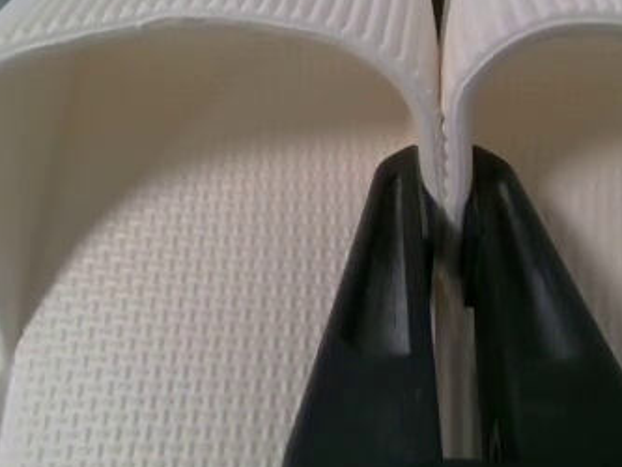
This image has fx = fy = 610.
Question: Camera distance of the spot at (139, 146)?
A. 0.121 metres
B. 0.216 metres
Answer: B

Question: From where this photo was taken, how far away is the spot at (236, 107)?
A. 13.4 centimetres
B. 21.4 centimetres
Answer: B

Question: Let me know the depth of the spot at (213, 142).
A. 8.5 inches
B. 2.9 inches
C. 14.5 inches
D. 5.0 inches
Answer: A

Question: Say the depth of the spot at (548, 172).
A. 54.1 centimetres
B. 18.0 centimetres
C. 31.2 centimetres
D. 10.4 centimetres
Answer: B

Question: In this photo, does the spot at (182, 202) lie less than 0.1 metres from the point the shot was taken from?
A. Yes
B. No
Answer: B

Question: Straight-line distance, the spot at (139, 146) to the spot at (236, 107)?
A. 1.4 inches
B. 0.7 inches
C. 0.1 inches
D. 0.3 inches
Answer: A

